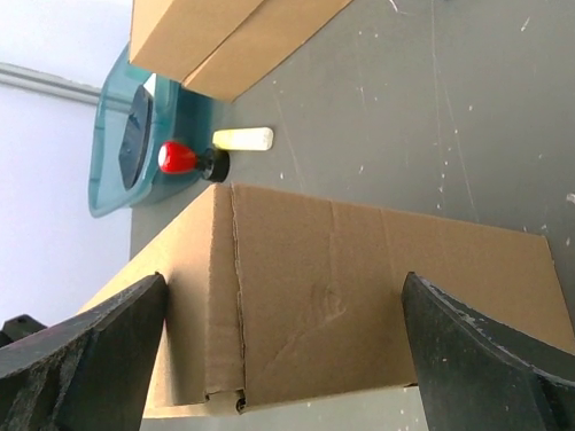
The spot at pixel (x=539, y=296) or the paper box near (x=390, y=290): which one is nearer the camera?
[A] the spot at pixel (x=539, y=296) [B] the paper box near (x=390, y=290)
[B]
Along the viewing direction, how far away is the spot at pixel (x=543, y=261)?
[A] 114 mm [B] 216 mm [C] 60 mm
[B]
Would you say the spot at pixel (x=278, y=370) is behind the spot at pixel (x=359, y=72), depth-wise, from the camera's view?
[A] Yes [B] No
[B]
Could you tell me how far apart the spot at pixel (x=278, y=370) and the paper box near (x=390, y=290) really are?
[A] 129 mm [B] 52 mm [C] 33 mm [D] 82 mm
[B]
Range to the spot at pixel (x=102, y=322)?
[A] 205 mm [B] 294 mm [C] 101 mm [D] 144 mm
[C]
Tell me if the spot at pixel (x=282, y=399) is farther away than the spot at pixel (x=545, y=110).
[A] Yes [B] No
[B]
